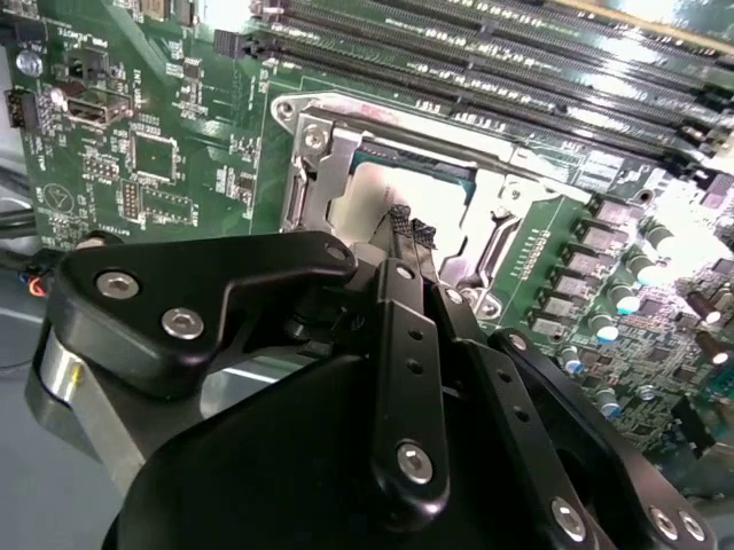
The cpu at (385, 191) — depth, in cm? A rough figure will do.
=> Its depth is about 16 cm.
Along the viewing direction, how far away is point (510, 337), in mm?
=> It's about 120 mm away.
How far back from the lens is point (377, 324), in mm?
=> 93 mm.
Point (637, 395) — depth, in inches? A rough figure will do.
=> Point (637, 395) sits about 8 in away.
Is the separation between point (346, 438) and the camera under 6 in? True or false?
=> true
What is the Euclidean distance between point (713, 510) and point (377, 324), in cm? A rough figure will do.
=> Approximately 17 cm.
